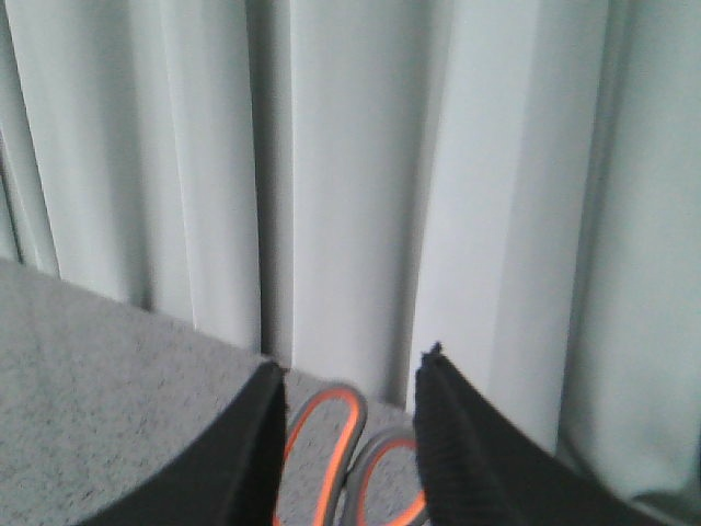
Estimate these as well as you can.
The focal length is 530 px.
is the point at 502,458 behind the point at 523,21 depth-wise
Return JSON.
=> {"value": false}
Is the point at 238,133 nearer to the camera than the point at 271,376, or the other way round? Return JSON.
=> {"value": "point at 271,376"}
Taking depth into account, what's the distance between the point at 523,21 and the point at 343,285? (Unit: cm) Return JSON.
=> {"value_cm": 24.7}
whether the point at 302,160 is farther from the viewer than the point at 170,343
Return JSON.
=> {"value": false}
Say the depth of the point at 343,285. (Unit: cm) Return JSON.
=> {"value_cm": 46.5}
